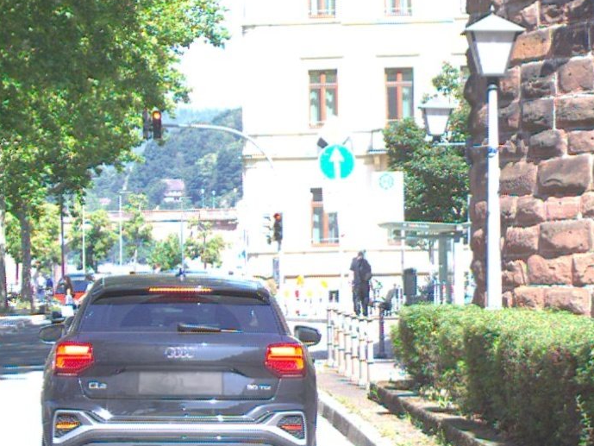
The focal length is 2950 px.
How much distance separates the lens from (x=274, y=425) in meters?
18.2

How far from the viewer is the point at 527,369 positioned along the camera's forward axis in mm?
20755

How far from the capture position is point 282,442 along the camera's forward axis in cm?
1814

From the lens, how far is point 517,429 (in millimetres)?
22263

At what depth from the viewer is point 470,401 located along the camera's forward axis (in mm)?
26711

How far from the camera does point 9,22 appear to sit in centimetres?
6967

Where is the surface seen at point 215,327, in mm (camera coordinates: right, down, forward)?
(-509, 645, 18301)

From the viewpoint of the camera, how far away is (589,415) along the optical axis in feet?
57.2

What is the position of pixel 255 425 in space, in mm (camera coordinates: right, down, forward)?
(-253, 1232, 18100)

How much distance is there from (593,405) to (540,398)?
3.17 meters

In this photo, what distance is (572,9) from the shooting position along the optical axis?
39720 millimetres

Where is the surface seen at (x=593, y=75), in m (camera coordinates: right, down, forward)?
(3.94, -1.95, 39.48)

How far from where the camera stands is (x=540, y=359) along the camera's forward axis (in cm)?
2007
